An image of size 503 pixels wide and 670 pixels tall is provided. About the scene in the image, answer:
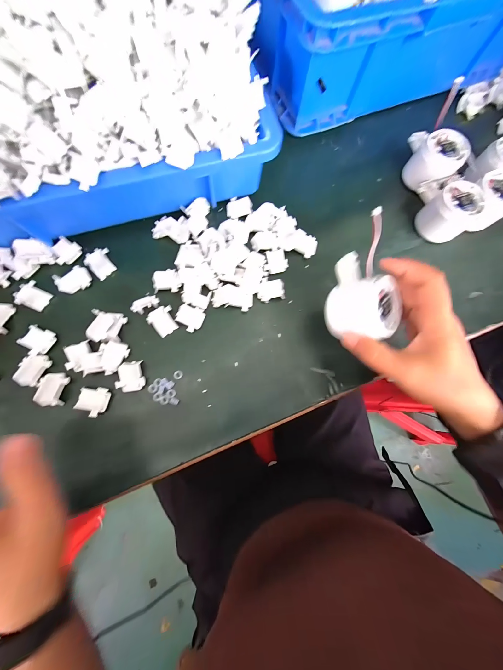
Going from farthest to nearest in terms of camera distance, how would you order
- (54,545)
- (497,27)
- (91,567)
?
1. (91,567)
2. (497,27)
3. (54,545)

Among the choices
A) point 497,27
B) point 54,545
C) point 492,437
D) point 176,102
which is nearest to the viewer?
point 54,545

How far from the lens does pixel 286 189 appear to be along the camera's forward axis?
340 millimetres

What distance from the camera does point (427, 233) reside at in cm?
32.4

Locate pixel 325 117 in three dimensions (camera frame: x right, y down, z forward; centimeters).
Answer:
(10.8, -32.0, 34.6)

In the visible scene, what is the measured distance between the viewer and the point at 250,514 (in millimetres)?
461

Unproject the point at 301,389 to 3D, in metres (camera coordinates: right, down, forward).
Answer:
(0.060, 0.065, 0.278)

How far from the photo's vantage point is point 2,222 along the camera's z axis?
0.780ft

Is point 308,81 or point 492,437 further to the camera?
point 308,81

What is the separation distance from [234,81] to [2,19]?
0.609 ft

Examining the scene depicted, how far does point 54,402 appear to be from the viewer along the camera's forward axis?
255 mm

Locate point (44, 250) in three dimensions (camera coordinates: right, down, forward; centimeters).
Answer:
(-25.0, -10.2, 28.4)

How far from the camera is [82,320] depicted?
0.290m

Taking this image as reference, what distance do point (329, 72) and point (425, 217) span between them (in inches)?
8.62

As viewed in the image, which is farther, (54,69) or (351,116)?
(351,116)

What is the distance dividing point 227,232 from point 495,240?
394mm

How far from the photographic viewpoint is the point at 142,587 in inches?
32.28

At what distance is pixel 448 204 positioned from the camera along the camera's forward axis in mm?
286

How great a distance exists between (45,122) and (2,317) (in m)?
0.207

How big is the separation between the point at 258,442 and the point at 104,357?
14.63 inches

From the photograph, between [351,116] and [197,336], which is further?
[351,116]

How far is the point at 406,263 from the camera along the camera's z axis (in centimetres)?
20.9

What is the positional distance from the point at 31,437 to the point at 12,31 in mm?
293
